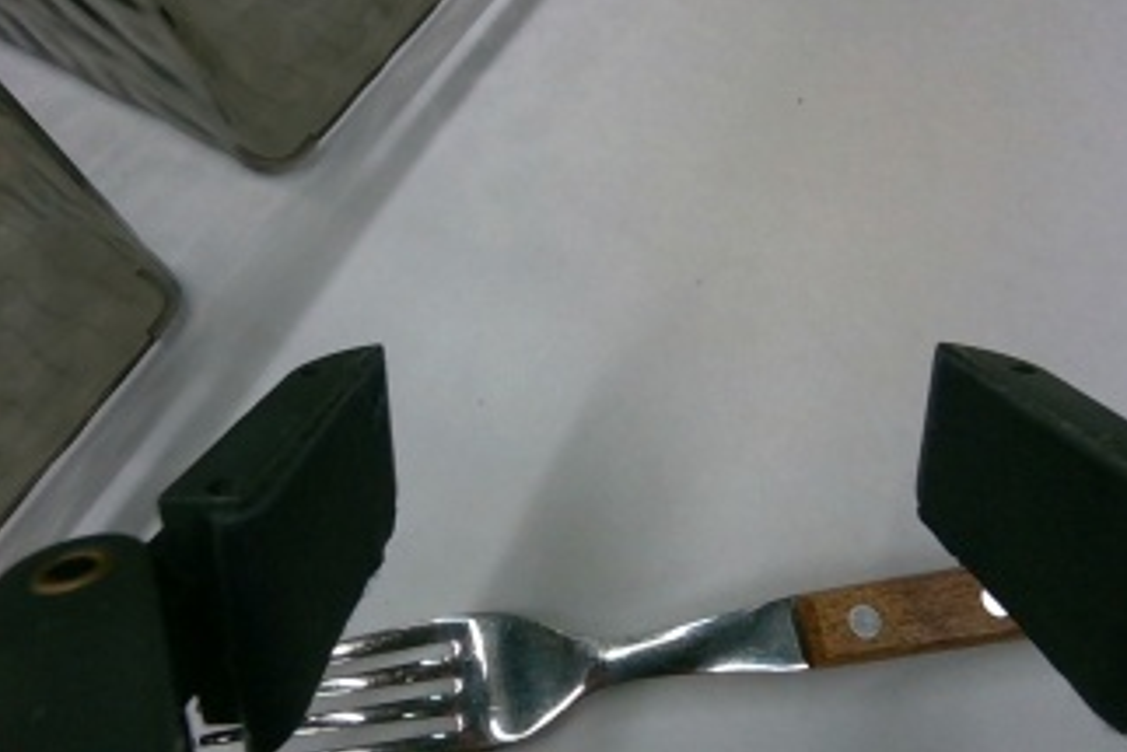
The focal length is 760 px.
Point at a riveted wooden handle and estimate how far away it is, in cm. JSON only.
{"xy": [922, 613], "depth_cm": 14.0}
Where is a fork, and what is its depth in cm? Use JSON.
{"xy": [456, 683], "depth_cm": 14.0}
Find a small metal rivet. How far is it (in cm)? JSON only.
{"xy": [862, 620], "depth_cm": 13.9}
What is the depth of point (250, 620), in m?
0.065
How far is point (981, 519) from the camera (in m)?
0.087
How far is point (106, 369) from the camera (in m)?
0.155
